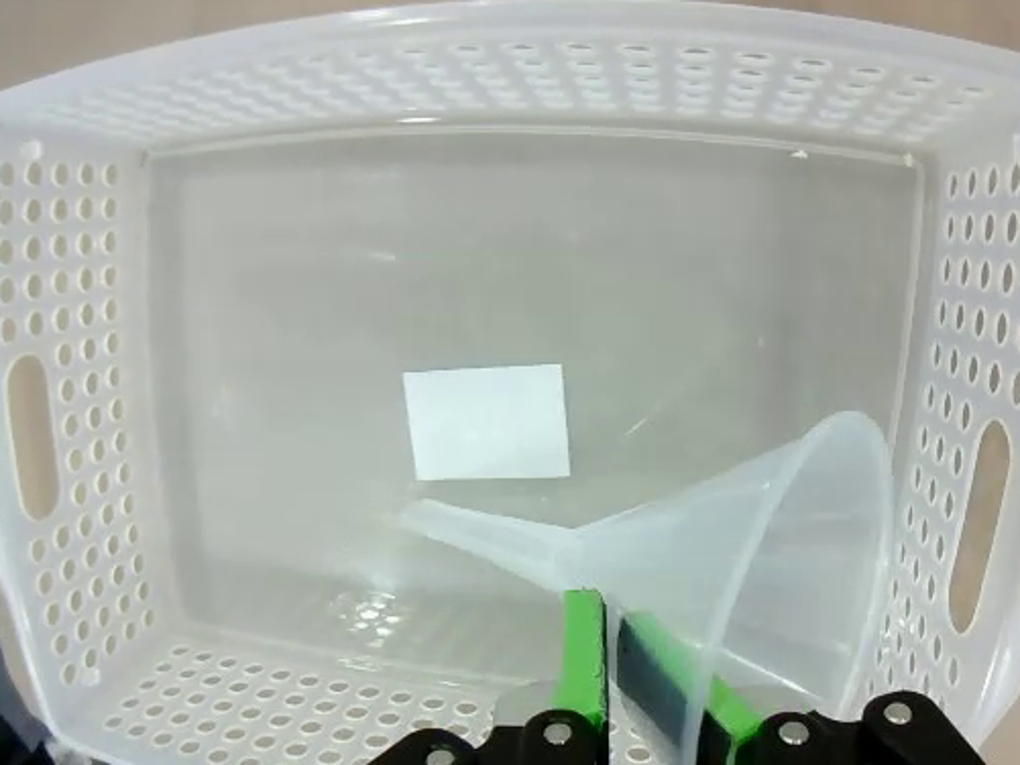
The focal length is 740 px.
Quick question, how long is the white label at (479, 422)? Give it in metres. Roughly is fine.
0.05 metres.

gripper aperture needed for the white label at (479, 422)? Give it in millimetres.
34 millimetres.

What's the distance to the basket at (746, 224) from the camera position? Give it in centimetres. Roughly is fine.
20 centimetres.

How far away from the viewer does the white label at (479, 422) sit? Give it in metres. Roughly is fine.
0.23 metres.

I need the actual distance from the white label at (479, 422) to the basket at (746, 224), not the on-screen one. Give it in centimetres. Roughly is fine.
10 centimetres.

